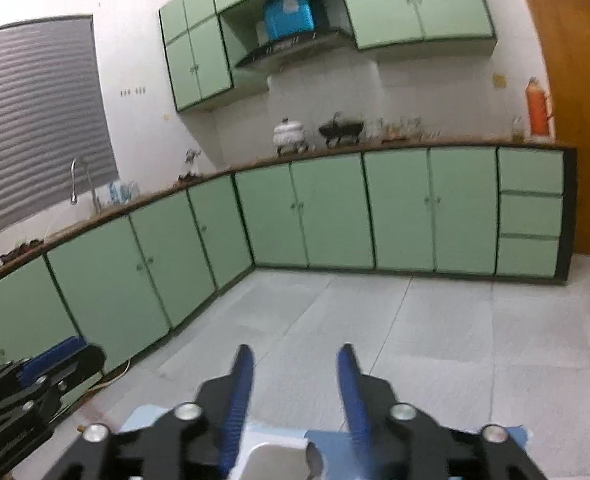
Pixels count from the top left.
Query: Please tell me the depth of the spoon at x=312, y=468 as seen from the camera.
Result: 0.21 m
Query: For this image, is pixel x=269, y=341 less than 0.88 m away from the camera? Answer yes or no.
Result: no
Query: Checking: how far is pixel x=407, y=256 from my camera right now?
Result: 1.71 m
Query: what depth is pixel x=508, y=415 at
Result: 0.73 m
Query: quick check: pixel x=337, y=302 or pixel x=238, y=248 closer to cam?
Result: pixel x=337, y=302
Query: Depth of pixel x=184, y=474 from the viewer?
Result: 0.05 m
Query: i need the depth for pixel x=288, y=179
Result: 1.92 m
